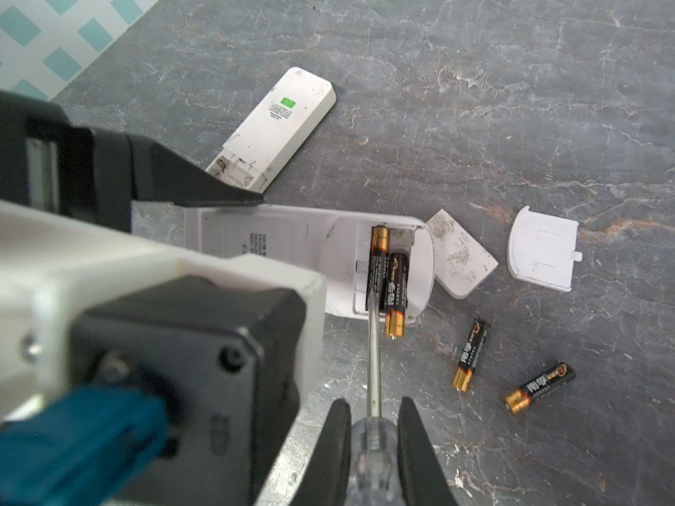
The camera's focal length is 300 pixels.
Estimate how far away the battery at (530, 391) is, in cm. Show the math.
Actual size ≈ 4.3 cm
Opposite edges: (506, 407), (570, 367)
Size in the image = √((570 - 506)² + (407 - 367)²) = 75 px
Depth = focal length × actual size / size in the image = 300 × 4.3 / 75 = 17.2 cm
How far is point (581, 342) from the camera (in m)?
0.185
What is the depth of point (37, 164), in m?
0.081
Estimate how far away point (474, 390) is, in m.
0.185
